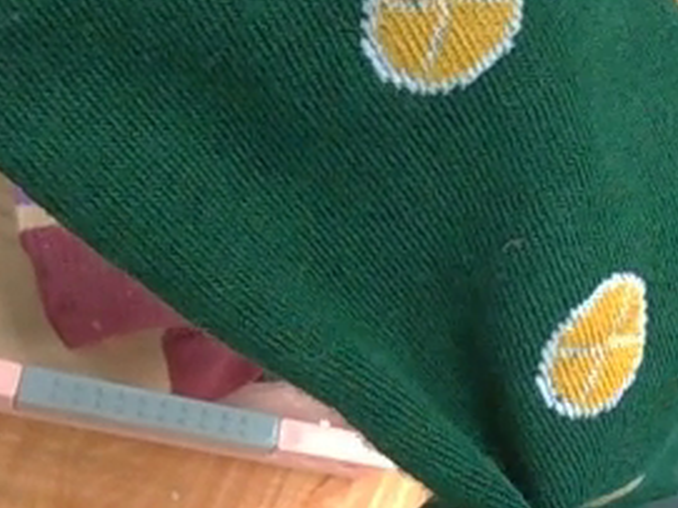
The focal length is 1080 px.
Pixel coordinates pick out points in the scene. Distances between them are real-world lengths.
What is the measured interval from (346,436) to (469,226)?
0.253m

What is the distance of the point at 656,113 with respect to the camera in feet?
0.427

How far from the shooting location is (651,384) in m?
0.131

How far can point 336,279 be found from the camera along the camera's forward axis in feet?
0.391

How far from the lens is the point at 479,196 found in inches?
4.68

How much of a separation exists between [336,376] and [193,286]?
18 mm

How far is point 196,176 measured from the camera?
0.114 metres

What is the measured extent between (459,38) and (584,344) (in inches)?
1.46

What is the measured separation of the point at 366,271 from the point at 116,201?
0.026m

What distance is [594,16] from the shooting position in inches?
4.83

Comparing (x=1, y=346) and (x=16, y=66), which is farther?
(x=1, y=346)

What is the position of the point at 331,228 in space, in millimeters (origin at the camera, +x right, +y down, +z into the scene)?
(0, -2, 118)

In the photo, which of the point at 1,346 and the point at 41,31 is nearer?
the point at 41,31

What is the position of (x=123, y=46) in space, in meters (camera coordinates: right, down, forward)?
(-0.019, -0.019, 0.109)

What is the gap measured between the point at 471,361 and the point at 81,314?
27.3 centimetres

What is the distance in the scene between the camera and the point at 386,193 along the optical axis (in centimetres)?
11.8

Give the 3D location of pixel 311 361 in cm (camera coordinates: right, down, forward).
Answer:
(-0.3, 1.2, 11.8)

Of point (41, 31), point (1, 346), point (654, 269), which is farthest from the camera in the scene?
point (1, 346)

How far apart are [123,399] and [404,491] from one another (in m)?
0.150

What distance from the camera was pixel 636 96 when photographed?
127 mm

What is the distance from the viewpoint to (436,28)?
4.53 inches

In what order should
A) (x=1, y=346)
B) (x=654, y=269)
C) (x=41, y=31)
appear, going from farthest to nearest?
(x=1, y=346) → (x=654, y=269) → (x=41, y=31)
